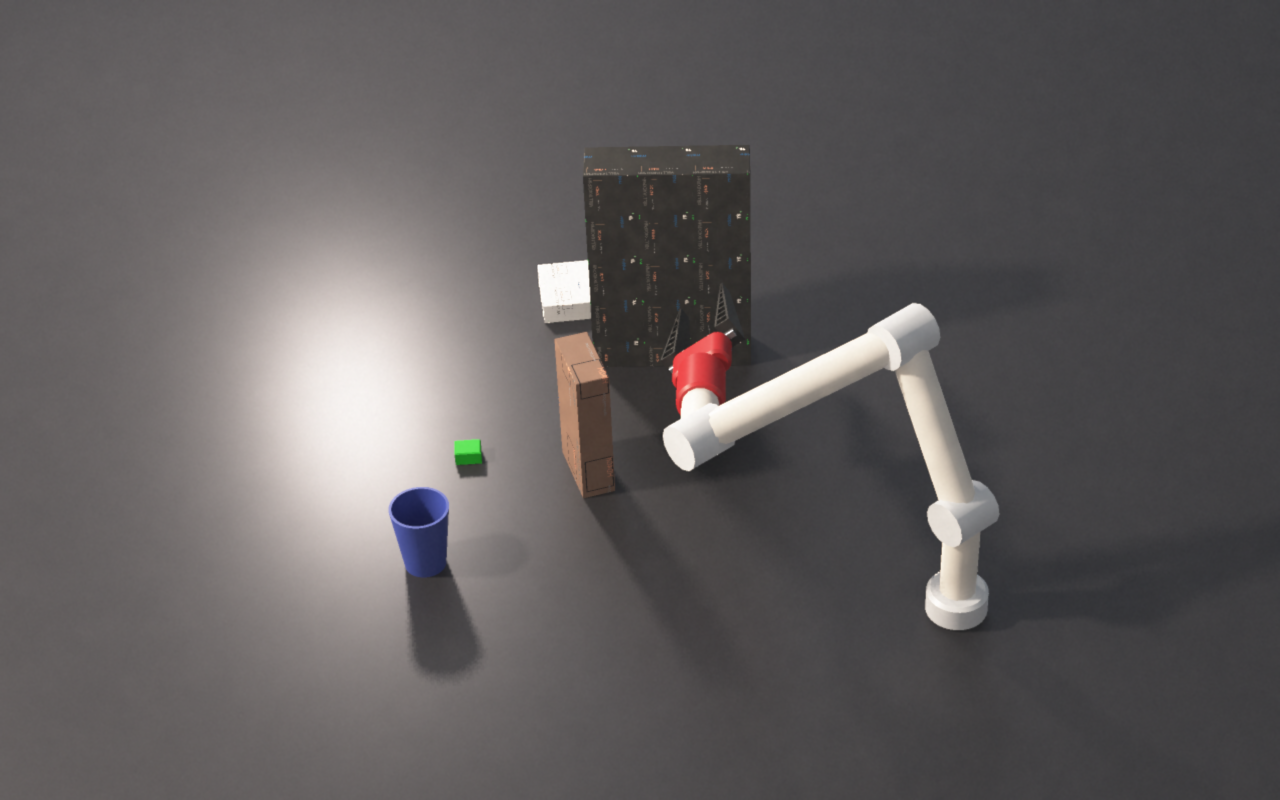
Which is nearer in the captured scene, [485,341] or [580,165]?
[485,341]

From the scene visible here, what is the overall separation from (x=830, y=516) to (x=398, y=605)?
0.51 m

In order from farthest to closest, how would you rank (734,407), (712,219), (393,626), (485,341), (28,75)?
(28,75), (485,341), (712,219), (393,626), (734,407)

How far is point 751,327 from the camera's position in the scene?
10.079 ft

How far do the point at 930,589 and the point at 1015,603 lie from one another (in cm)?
10.3

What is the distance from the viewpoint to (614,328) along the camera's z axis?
2980 mm

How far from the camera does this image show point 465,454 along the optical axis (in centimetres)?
288.0

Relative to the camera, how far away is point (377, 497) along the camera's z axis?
285.2 cm

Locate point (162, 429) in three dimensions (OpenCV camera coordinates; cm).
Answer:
(-58.4, 3.6, 295.8)

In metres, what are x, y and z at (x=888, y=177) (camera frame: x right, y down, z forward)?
(0.340, -0.304, 3.311)

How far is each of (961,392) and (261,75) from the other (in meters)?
1.22

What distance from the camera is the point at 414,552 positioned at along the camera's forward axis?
2.72m

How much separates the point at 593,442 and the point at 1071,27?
1.22 meters

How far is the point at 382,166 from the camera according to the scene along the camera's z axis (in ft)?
11.06

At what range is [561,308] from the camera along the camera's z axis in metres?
3.08

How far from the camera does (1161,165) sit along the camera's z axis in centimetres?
331.1

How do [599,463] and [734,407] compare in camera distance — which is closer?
[734,407]

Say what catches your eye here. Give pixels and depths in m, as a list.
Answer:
- box [565,291]: 3.096 m
- cup [421,529]: 2.686 m
